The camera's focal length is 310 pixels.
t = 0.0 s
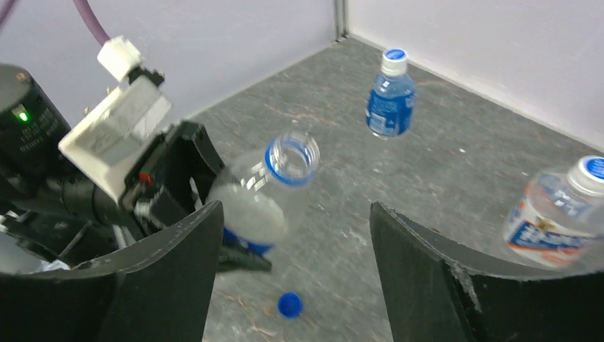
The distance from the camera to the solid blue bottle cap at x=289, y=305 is 40.7 centimeters.
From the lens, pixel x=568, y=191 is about 27.4 centimeters away.
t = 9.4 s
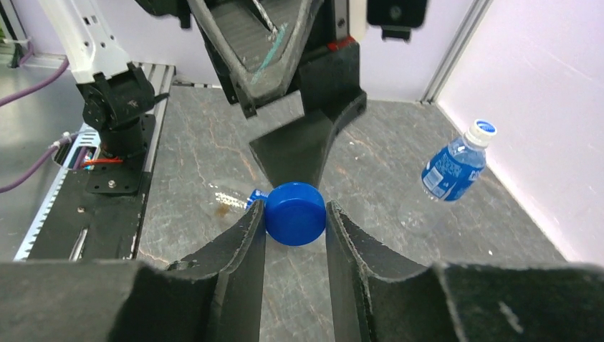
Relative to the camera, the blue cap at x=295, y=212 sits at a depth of 12.3 centimeters.
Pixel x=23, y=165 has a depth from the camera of 45.7 centimeters.
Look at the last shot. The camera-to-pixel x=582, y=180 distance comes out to 55.1 centimeters.
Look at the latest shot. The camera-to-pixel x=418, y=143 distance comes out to 71.8 centimeters.
